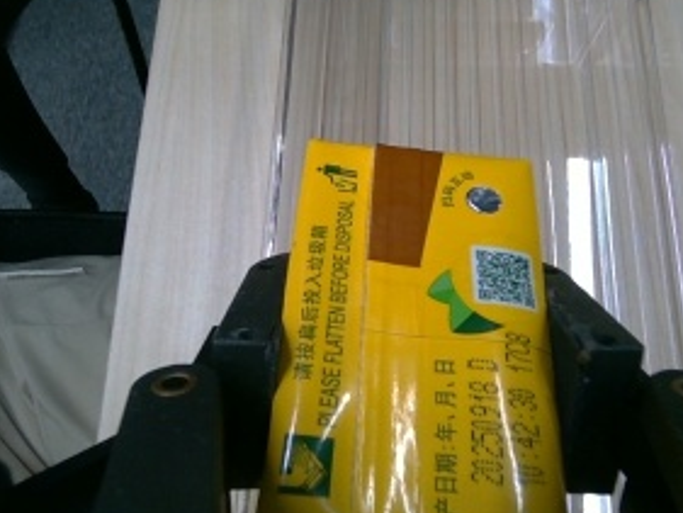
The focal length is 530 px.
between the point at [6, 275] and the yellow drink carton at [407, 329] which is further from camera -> point at [6, 275]
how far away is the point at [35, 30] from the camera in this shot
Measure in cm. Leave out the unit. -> 103.9
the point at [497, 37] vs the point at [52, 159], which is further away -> point at [52, 159]
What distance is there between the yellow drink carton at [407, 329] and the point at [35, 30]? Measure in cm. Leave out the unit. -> 122.6
